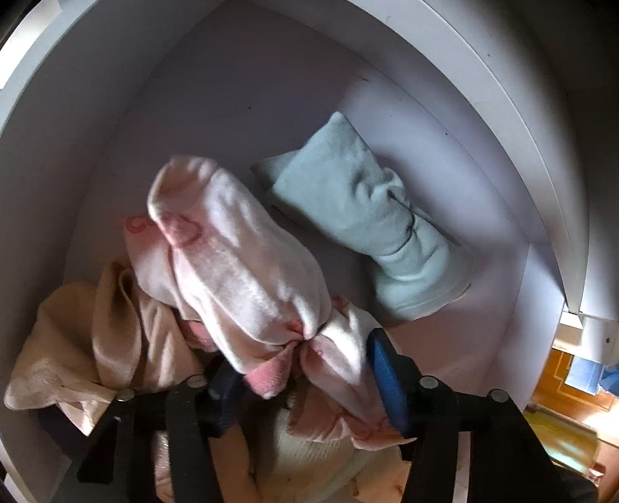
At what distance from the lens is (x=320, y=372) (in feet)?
0.310

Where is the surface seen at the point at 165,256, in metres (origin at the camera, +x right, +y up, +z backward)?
(-0.056, -0.001, -0.086)

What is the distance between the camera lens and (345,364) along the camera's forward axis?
95 millimetres

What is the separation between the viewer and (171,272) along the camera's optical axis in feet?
0.283

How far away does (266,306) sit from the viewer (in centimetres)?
8.8

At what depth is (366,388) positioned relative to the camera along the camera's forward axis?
0.093 meters

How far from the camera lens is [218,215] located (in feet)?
0.299

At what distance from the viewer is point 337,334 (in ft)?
0.325

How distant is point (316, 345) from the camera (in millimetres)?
98

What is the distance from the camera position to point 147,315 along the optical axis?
0.087 m
